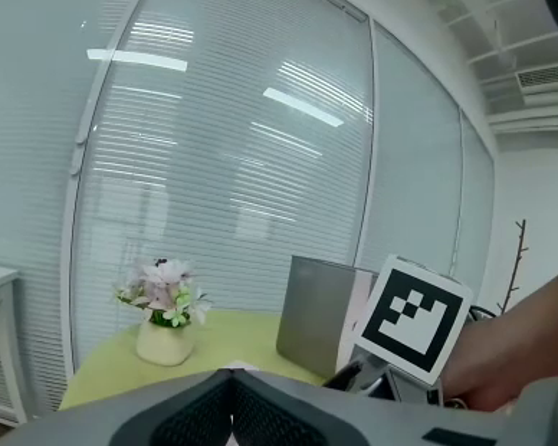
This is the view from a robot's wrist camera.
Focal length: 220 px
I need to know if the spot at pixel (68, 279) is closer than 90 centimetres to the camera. yes
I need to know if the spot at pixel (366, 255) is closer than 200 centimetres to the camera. yes
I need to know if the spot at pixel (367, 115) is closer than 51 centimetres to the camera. no
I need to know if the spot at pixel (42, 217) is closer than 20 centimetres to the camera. no
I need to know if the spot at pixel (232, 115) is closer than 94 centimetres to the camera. yes
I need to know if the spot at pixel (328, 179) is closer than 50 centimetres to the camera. no
